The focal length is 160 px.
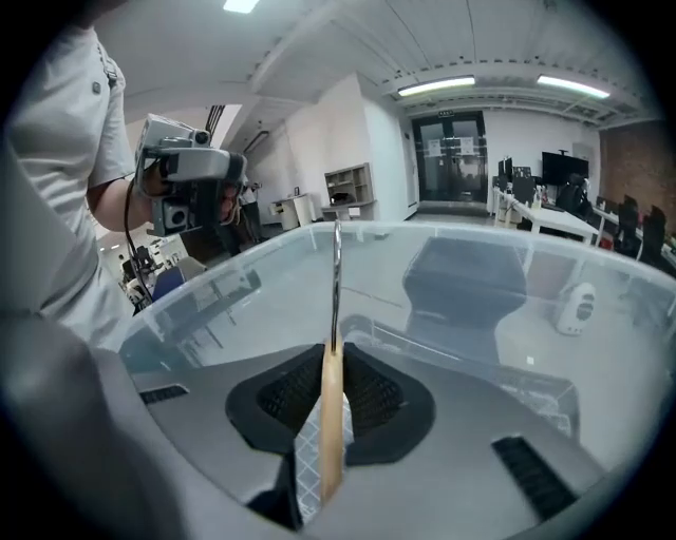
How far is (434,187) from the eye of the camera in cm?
368.9

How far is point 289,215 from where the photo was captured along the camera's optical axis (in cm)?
358.0

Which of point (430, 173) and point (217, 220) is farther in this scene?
point (430, 173)

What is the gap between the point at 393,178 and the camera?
278.2 centimetres

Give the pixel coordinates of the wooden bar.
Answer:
(332, 421)

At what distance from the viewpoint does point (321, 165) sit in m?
2.840

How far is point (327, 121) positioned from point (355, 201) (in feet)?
5.243

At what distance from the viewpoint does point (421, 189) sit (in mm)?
3932

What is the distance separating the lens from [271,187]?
165.77 inches

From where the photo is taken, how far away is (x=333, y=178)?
2782mm

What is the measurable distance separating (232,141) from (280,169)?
59.79 inches

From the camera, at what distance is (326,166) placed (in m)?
2.774

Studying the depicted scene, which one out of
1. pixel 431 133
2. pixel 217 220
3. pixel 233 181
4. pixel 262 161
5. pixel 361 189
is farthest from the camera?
pixel 262 161

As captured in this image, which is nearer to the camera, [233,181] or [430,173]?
[233,181]

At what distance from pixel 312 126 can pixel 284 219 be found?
2136 millimetres

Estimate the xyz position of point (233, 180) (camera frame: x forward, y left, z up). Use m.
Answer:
(0.124, 0.097, 0.083)

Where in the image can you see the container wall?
[474, 274]

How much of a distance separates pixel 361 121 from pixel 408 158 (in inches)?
76.90

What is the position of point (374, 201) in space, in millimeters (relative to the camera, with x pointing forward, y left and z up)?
(2564, -635, 1146)
